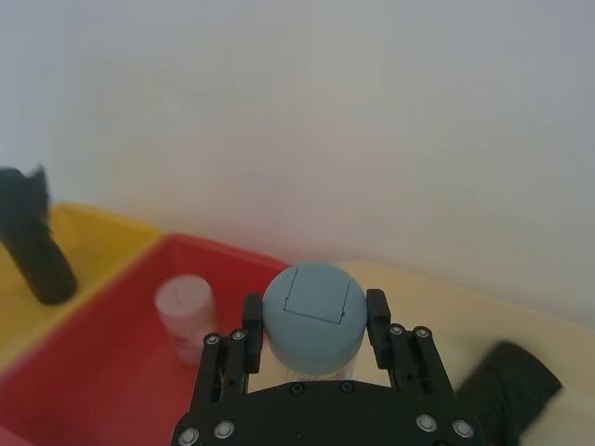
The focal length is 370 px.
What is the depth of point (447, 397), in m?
0.120
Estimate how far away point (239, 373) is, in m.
0.131
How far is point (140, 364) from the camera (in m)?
0.381
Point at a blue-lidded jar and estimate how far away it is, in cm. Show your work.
Location: (314, 313)
Edges: (264, 322), (365, 320)
Apparent size = √((365 − 264)² + (322 − 320)²) = 101 px
Actual size ≈ 4.4 cm
Depth = focal length × actual size ÷ apparent size = 370 × 4.4 ÷ 101 = 16.1 cm
